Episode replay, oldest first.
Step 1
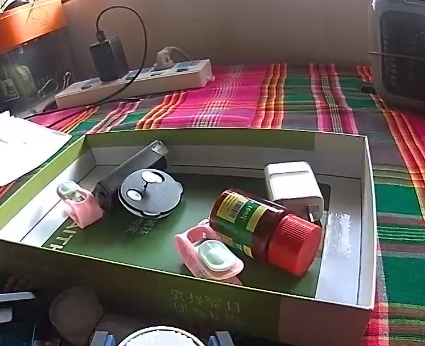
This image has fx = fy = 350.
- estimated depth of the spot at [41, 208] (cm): 26
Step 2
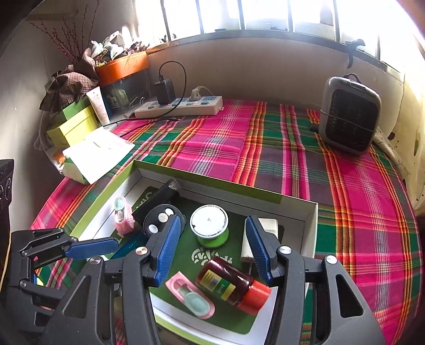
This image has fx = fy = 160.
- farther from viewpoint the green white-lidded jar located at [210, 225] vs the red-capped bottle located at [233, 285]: green white-lidded jar
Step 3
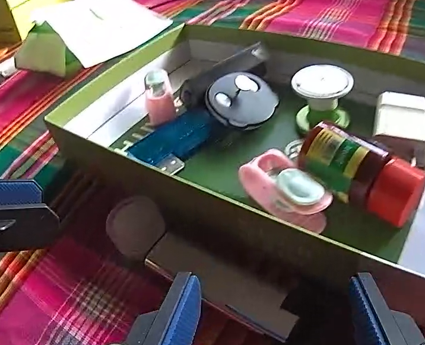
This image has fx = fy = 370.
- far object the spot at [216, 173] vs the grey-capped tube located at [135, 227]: spot at [216, 173]
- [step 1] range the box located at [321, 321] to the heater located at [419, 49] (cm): 34
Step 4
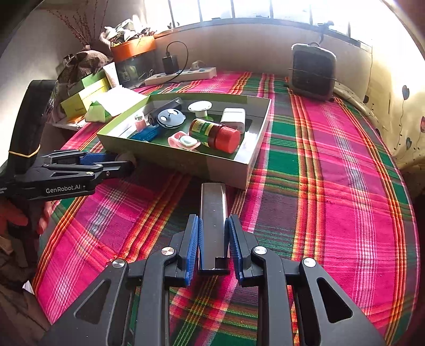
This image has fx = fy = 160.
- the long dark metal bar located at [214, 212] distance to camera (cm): 12
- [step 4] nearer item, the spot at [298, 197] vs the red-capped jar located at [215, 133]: spot at [298, 197]
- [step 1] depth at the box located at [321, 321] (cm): 13
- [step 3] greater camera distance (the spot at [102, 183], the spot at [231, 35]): spot at [231, 35]
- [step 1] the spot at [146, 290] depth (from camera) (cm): 15
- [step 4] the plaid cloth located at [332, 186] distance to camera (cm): 15
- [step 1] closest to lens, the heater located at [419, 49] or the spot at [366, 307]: spot at [366, 307]
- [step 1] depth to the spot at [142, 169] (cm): 25
